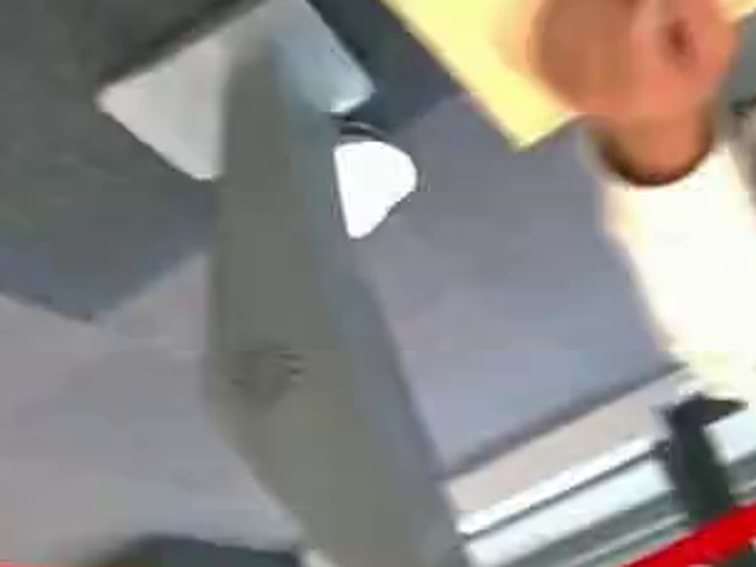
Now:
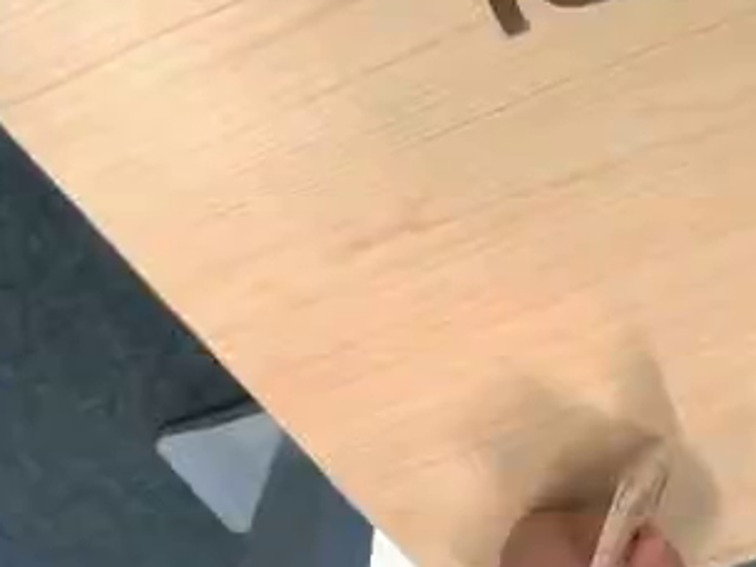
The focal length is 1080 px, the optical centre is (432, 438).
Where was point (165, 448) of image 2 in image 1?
[109, 104]
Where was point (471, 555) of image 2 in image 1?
[510, 37]
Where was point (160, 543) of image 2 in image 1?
[127, 208]
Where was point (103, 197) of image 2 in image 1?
out of view
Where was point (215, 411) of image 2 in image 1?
[154, 48]
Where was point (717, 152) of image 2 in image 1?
out of view
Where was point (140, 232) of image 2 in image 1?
out of view
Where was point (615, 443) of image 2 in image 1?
out of view
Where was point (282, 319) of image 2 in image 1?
out of view
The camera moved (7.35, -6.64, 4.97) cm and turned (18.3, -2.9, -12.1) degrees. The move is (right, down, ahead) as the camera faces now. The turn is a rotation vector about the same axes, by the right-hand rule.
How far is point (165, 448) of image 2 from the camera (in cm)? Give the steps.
Match in image 1: (109, 104)
Lens distortion: small
With the camera's turn undone = (109, 104) rotated by (-18.3, 2.9, 12.1) degrees = (220, 408)
Shift in x = 220 − 165 = 55 px
Pixels from centre = 220 − 432 = -212 px
Depth = (focal length × move right − pixels from centre × move ahead) / shift = (1080 × 7.35 − (-212) × 4.97) / 55 = (7938 − (-1053.64)) / 55 = 8991.64 / 55 = 163.5 cm
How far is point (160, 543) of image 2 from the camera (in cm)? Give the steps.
Match in image 1: (127, 208)
Lens distortion: small
With the camera's turn undone = (127, 208) rotated by (-18.3, 2.9, 12.1) degrees = (209, 504)
Shift in x = 209 − 160 = 49 px
Pixels from centre = 209 − 432 = -223 px
Depth = (focal length × move right − pixels from centre × move ahead) / shift = (1080 × 7.35 − (-223) × 4.97) / 49 = (7938 − (-1108.31)) / 49 = 9046.31 / 49 = 184.6 cm
